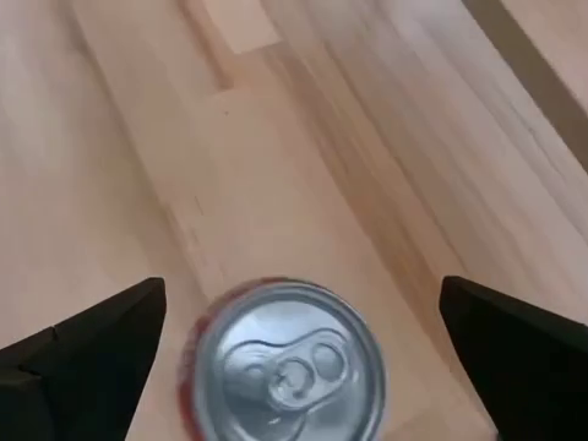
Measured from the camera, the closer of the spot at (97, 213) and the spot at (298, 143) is the spot at (97, 213).
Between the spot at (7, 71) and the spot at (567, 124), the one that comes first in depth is the spot at (7, 71).
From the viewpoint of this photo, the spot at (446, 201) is 28.3 cm away.
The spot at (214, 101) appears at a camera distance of 27.8 cm.
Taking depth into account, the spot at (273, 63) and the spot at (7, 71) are 18.3 cm apart.
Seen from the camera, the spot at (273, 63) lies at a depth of 29.8 cm.
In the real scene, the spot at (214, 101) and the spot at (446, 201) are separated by 17.6 cm, point to point.
